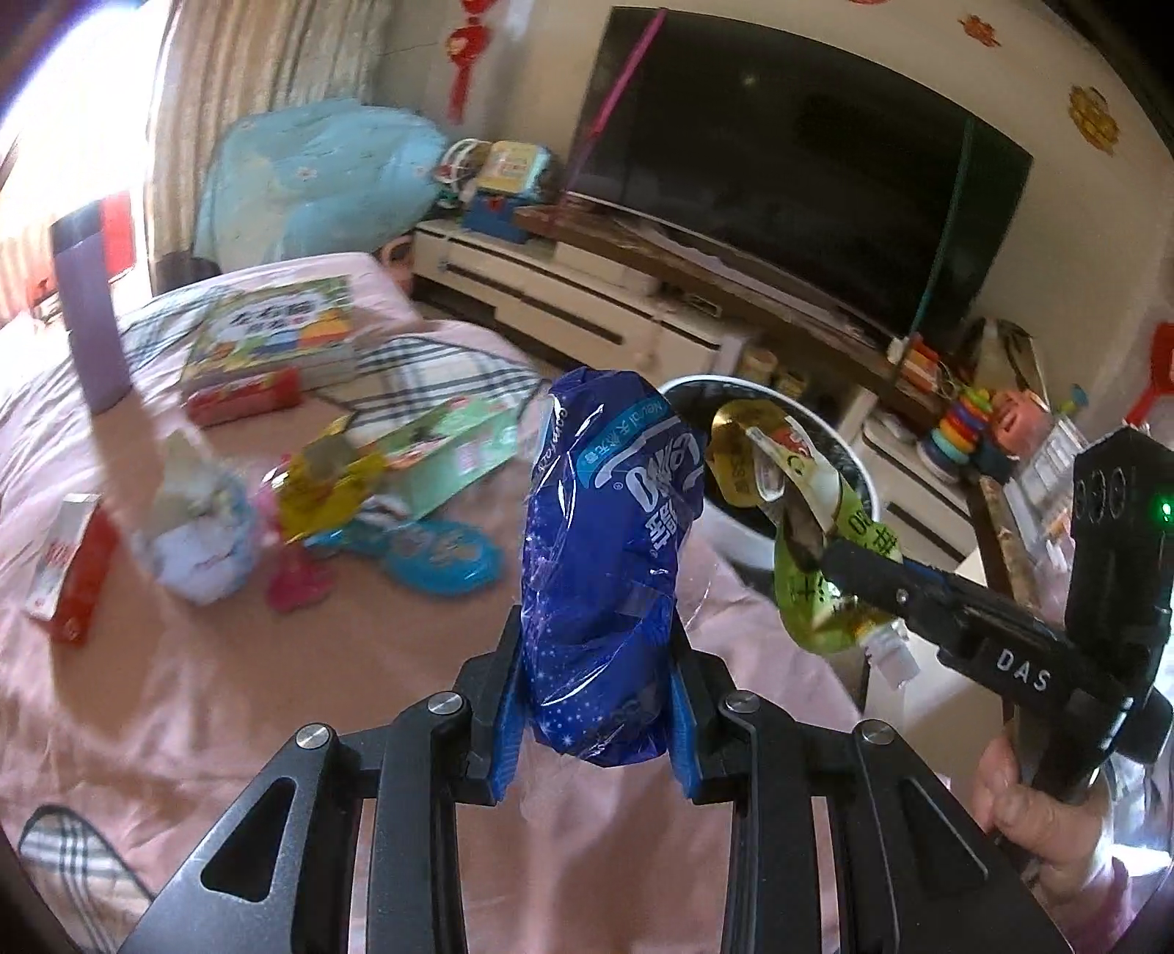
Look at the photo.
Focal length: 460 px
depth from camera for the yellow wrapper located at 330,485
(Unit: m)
0.19
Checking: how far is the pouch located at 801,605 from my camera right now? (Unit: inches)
6
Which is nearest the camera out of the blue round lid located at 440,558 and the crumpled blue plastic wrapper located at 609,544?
crumpled blue plastic wrapper
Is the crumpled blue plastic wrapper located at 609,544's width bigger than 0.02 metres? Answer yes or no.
yes
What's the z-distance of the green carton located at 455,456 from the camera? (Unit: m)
0.25
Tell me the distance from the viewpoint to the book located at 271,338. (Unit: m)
0.30
